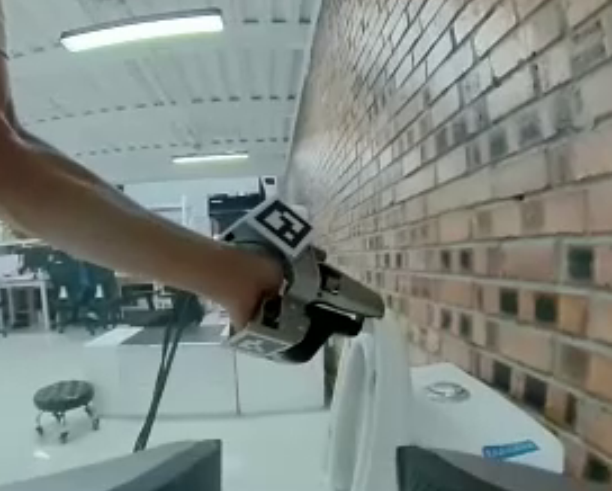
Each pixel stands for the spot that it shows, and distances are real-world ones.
The Euclidean distance from the spot at pixel x=214, y=456 to the spot at pixel x=196, y=433 measures 1.79 meters.
The actual distance between the spot at pixel x=181, y=273 and the spot at pixel x=19, y=95 is close to 4.59 meters.
The distance of the spot at pixel x=106, y=350 from the spot at pixel x=318, y=1 is about 2.55 meters.
In camera coordinates, the spot at pixel x=19, y=95 has a depth of 3.08 meters.
Comparing the spot at pixel x=196, y=433 with the spot at pixel x=318, y=1, the object at greater depth is the spot at pixel x=318, y=1.
The camera is separated from the spot at pixel x=181, y=273 by 0.29 meters.
The depth of the spot at pixel x=50, y=359 minus the depth of the spot at pixel x=106, y=350 comes out to 1.08 meters.
